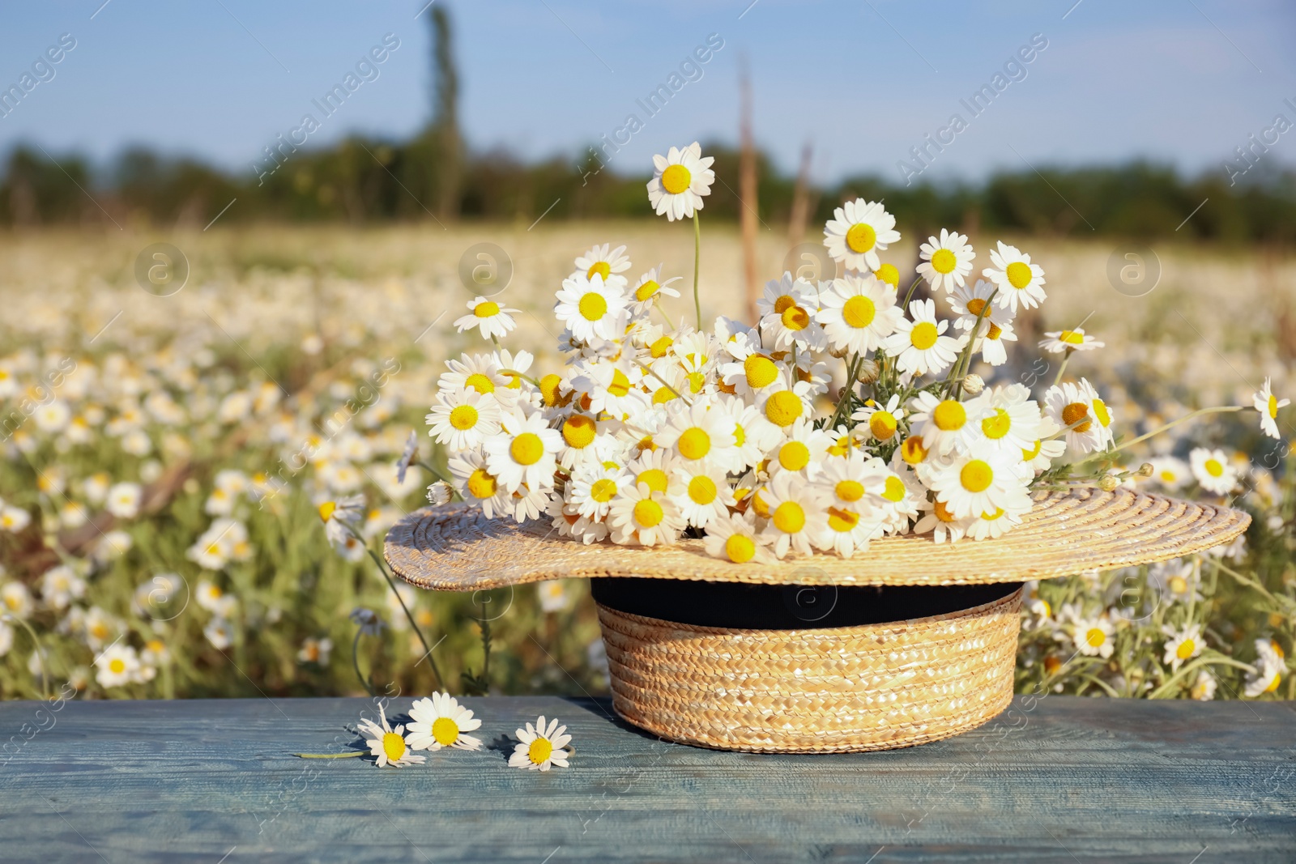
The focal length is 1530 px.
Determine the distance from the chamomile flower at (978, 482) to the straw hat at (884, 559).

54 mm.

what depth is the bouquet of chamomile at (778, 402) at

689 mm.

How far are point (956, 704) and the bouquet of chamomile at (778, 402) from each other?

171 mm.

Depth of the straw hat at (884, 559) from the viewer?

678 mm.

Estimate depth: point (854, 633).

696 mm.

